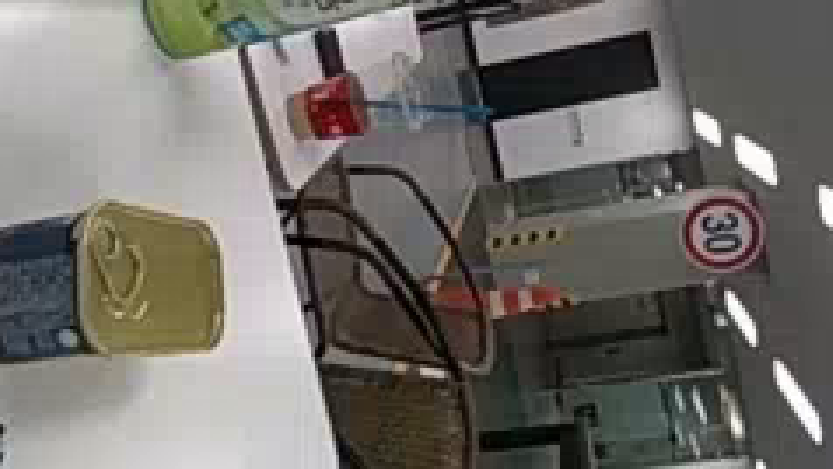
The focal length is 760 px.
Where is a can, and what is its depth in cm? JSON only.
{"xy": [99, 281], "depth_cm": 26.2}
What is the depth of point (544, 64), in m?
8.655
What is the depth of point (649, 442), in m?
8.831
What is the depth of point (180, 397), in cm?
38.1
